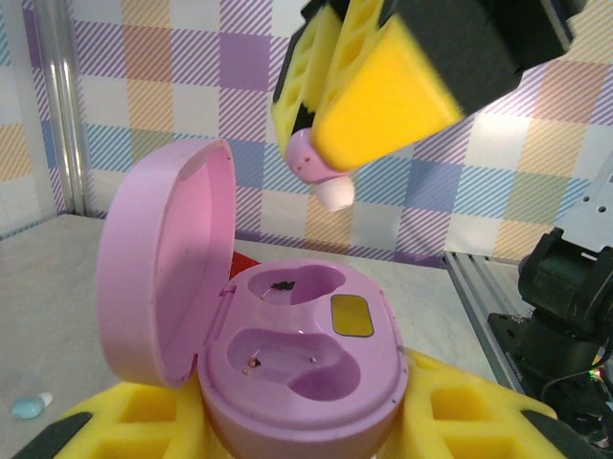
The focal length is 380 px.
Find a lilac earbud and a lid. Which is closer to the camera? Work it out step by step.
Lilac earbud: pixel (335, 190), depth ≈ 12.3 cm
Lid: pixel (156, 341), depth ≈ 5.0 cm
Compare the depths: 5.0 < 12.3
Closer to the camera: lid
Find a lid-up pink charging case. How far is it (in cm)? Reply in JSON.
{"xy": [292, 344], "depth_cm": 7.4}
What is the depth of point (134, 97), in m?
0.689
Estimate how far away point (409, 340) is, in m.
0.440
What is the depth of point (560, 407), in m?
0.353
